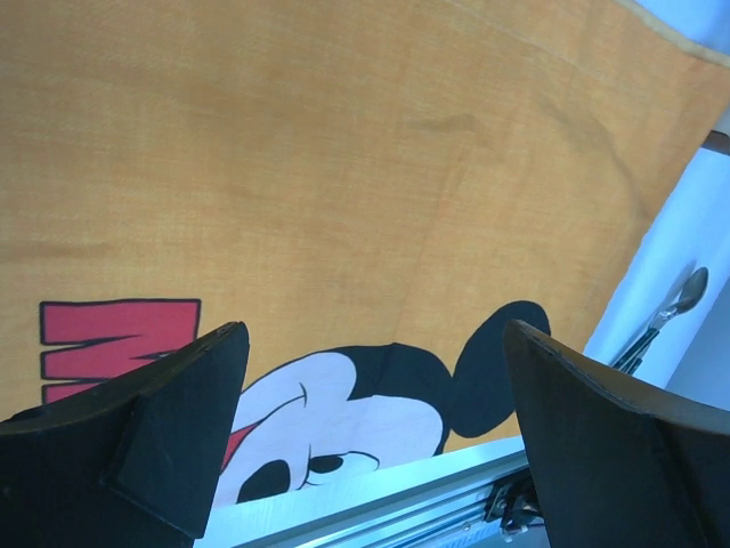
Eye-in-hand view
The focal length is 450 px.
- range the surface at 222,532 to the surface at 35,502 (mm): 342
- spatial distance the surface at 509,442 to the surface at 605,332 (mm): 171
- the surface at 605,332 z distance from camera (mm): 518
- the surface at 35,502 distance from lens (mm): 61
